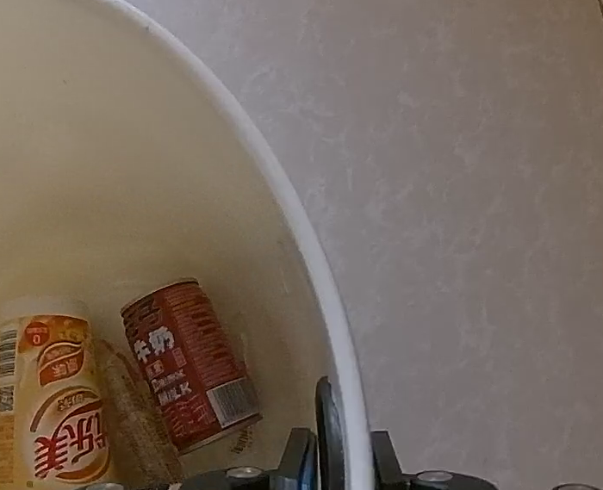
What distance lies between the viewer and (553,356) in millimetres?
407

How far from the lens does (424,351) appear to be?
0.41m

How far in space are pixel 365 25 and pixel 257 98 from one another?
9.9 cm

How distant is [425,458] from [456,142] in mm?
220

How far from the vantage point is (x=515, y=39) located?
1.491 ft

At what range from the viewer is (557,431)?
1.300 ft

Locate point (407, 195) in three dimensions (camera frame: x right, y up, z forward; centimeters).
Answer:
(7.2, 3.5, 43.1)

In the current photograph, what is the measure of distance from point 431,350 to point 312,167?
0.485 feet

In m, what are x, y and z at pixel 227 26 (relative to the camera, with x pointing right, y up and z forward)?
(-0.056, 0.166, 0.460)

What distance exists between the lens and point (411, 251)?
1.390 ft

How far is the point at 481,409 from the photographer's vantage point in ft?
1.31

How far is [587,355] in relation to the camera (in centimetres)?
40.7

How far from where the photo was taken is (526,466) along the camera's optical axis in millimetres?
391

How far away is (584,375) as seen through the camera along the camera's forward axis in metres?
0.40

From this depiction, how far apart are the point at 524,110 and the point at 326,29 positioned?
0.516 ft

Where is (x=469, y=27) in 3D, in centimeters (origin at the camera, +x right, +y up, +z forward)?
(12.6, 17.0, 45.7)

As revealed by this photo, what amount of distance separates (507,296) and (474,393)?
70 mm

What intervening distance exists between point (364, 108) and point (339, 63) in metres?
0.04
